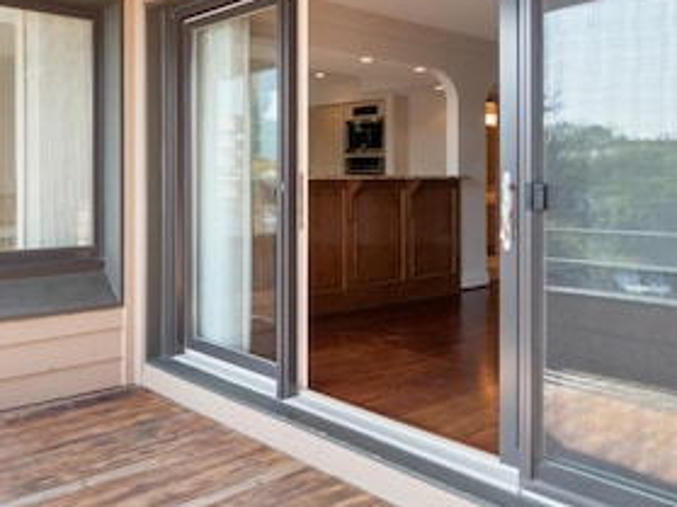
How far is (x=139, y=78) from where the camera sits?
3.61 metres

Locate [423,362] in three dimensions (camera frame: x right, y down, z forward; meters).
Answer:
(0.48, 0.65, 4.17)

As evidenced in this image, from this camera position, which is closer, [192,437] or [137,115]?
[192,437]

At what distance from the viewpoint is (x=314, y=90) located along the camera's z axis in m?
9.32

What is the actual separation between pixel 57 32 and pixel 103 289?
1.57 meters

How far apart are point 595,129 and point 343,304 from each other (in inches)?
147

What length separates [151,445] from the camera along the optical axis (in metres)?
2.98

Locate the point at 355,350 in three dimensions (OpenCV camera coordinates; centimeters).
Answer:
(8, 62, 444)

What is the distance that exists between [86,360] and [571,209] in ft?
8.91

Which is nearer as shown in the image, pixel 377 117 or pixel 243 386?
pixel 243 386

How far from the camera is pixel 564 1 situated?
2.09m

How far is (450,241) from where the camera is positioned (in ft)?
21.9

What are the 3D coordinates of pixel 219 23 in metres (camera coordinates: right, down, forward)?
(-0.67, -1.28, 3.43)

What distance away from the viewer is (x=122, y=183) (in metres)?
3.71

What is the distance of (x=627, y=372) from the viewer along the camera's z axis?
2.07m

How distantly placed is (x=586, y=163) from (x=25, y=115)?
3016mm

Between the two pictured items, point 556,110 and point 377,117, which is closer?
point 556,110

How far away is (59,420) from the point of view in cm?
320

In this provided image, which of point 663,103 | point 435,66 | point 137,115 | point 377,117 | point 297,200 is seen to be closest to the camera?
point 663,103

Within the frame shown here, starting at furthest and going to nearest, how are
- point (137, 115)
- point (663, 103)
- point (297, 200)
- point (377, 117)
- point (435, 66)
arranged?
point (377, 117)
point (435, 66)
point (137, 115)
point (297, 200)
point (663, 103)

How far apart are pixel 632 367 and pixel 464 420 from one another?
117 centimetres

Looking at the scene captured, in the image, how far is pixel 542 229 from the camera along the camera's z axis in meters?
2.19

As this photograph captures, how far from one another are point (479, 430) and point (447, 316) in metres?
2.73
